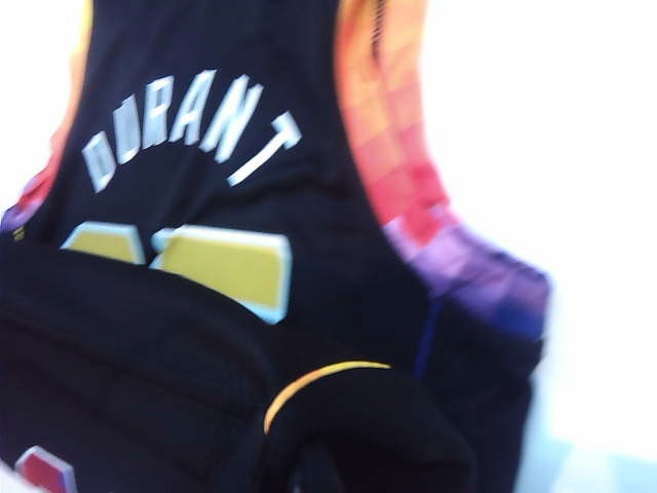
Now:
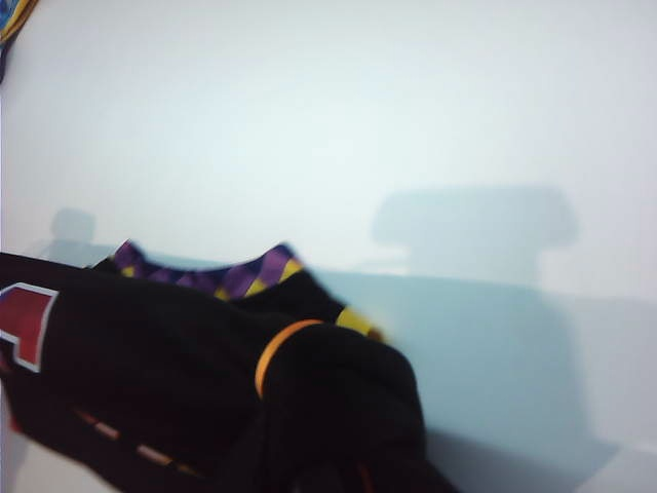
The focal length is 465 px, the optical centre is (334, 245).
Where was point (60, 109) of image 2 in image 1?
out of view
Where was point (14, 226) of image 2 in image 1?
out of view
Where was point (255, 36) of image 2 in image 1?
out of view
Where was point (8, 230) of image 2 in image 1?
out of view
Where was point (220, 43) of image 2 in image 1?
out of view
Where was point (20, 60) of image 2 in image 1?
out of view
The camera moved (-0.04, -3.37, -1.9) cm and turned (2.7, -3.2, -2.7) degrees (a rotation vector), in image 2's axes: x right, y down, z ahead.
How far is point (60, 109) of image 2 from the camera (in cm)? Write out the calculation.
Same point in image 1: out of view, so can't triangulate
Depth by eye ≈ 51.1 cm
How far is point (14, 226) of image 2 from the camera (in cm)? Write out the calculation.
Same point in image 1: out of view, so can't triangulate
Depth by eye ≈ 52.4 cm
